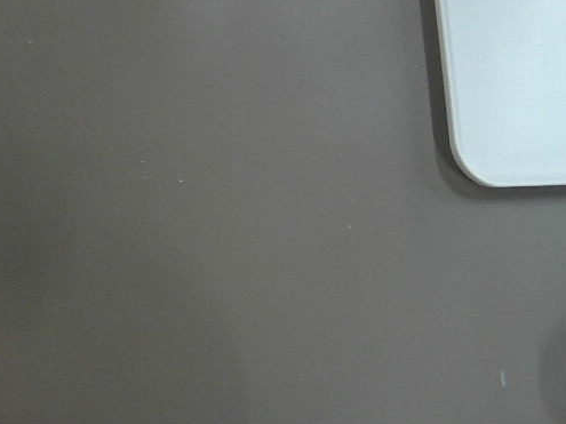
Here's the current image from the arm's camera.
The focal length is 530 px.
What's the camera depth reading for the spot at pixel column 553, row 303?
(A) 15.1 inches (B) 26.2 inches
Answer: (A) 15.1 inches
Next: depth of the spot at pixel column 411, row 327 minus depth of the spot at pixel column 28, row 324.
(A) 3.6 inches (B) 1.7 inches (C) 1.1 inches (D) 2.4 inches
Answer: (D) 2.4 inches
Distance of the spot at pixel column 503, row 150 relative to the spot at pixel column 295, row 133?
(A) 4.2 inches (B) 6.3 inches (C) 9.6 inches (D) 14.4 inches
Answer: (B) 6.3 inches
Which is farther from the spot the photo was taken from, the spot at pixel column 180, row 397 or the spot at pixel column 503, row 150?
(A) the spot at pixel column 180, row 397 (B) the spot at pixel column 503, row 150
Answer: (B) the spot at pixel column 503, row 150
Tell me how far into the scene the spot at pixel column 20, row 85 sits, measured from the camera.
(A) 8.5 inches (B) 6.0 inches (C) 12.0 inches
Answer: (C) 12.0 inches
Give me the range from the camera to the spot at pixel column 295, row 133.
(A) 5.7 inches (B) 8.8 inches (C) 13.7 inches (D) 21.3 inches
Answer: (C) 13.7 inches
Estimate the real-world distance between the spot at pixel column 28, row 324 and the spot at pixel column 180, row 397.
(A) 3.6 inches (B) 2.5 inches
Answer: (A) 3.6 inches
